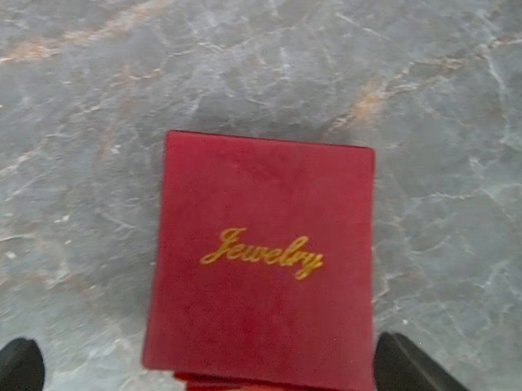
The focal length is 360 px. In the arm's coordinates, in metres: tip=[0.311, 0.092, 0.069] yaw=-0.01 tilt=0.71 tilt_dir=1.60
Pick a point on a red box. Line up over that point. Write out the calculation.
Red box: pixel (259, 320)
Going straight down, the gripper lands at: (214, 323)
Error right in the image ≈ 0.016 m
Error up in the image ≈ 0.001 m
Image right, in the arm's axes = (cos(yaw), sin(yaw)) = (cos(-0.01), sin(-0.01)) = (1.000, -0.010)
Image up, in the arm's axes = (-sin(yaw), cos(yaw)) = (0.010, 1.000)
Move = error right × image right + error up × image up = 0.016 × (1.000, -0.010) + 0.001 × (0.010, 1.000) = (0.016, 0.001) m
Target = tip + move = (0.311, 0.092) + (0.016, 0.001) = (0.327, 0.093) m
Distance to move = √(0.016² + 0.001²) = 0.016 m
Lined up to begin with (within 0.02 m)? 0.016 < 0.02, so yes
